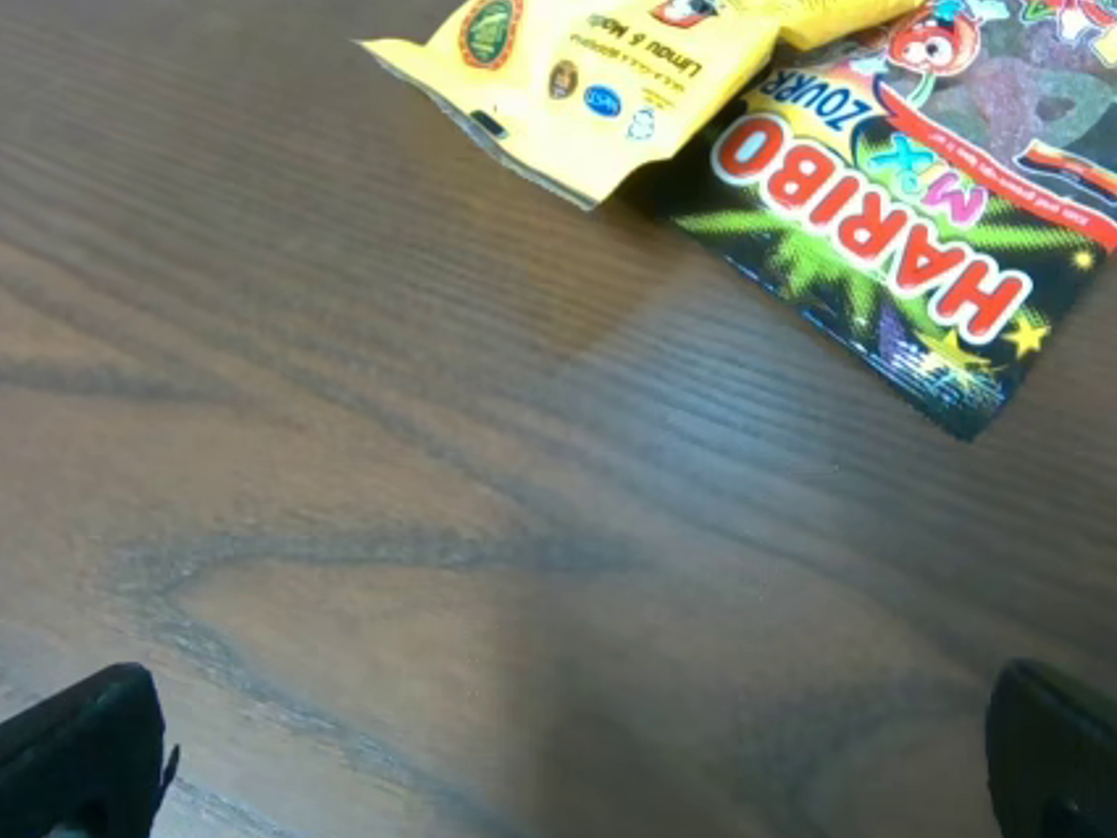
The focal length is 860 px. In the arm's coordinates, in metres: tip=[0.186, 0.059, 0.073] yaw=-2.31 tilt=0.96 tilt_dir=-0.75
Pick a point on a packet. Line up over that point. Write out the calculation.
Packet: at (608, 40)
Going straight down, the gripper lands at: (556, 813)
Offset right in the picture: about 0.011 m
Offset up in the picture: about 0.178 m
Picture right, in the arm's axes = (cos(yaw), sin(yaw)) = (cos(-2.31), sin(-2.31)) = (-0.674, -0.739)
Picture up, in the arm's axes = (-sin(yaw), cos(yaw)) = (0.739, -0.674)
Move = offset right * picture right + offset up * picture up = 0.011 * (-0.674, -0.739) + 0.178 * (0.739, -0.674) = (0.124, -0.128) m
Goal = tip + move = (0.186, 0.059) + (0.124, -0.128) = (0.310, -0.069) m
Distance to move = sqrt(0.124^2 + (-0.128)^2) = 0.178 m
Already lined up (within 0.02 m)? 0.178 >= 0.02, so no
